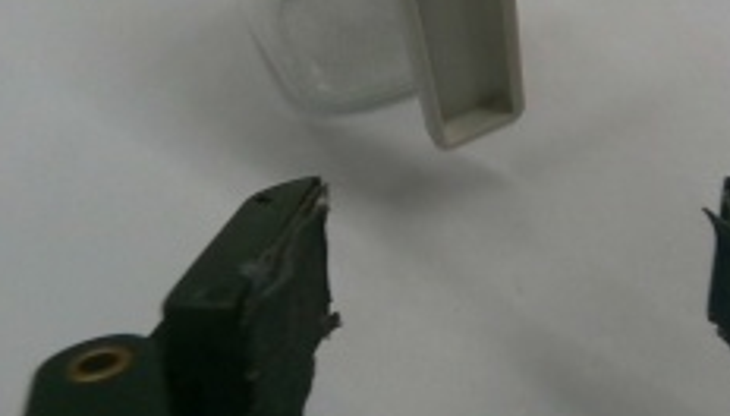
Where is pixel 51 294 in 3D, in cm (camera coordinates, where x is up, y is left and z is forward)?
(-2.1, 7.4, 17.7)

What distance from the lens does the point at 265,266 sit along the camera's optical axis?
0.259 ft

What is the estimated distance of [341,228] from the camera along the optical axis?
170mm

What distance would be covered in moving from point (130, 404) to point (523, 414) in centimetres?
9.2

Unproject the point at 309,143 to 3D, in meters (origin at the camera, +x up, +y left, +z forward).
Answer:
(0.017, 0.014, 0.186)

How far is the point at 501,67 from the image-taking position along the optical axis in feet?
0.455

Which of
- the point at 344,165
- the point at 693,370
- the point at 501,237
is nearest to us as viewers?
the point at 693,370

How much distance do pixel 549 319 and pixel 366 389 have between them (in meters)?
0.042

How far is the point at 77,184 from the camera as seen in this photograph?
195mm

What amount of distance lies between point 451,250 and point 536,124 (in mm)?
42

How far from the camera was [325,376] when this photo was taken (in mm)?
151

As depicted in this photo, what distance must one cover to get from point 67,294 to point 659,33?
0.551ft

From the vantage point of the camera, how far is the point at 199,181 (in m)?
0.186

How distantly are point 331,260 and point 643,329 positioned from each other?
7.3cm

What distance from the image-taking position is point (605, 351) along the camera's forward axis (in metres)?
0.140

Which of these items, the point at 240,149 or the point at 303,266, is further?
the point at 240,149

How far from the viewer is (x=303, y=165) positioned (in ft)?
0.600

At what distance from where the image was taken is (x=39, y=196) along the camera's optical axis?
0.195m

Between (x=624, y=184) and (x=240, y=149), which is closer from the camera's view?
(x=624, y=184)

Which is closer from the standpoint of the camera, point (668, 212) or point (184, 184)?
point (668, 212)

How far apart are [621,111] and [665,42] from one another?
28mm

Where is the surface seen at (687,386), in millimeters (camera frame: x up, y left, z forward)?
(-36, -66, 132)

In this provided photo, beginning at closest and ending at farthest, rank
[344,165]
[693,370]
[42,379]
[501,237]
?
1. [42,379]
2. [693,370]
3. [501,237]
4. [344,165]
